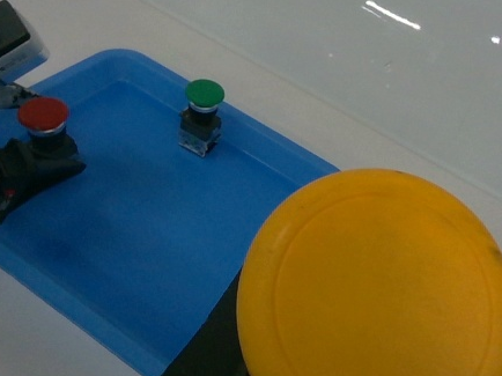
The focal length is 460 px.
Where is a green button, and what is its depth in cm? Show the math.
Position in the image: (204, 93)
Endpoints: (186, 93), (223, 93)
Span in pixels = 223 − 186 = 37 px
True span ≈ 3.5 cm
Depth = focal length × true span / span in pixels = 460 × 3.5 / 37 = 43.5 cm
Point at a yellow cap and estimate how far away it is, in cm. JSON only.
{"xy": [376, 297], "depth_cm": 6.5}
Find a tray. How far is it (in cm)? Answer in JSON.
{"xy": [132, 248], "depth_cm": 38.8}
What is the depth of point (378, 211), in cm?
6.9
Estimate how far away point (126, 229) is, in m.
0.399
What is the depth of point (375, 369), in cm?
6.1
